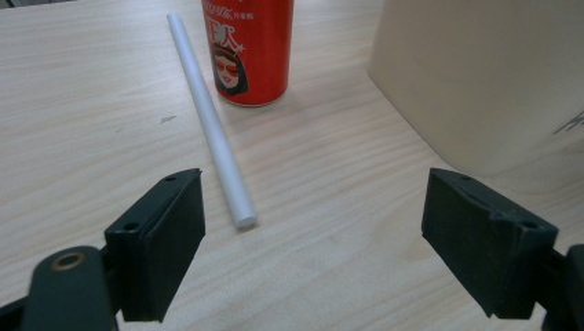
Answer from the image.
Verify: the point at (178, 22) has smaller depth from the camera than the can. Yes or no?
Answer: No.
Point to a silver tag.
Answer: Silver tag not visible.
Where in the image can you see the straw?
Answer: (210, 124)
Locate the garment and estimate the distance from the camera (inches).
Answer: No garment in this image.
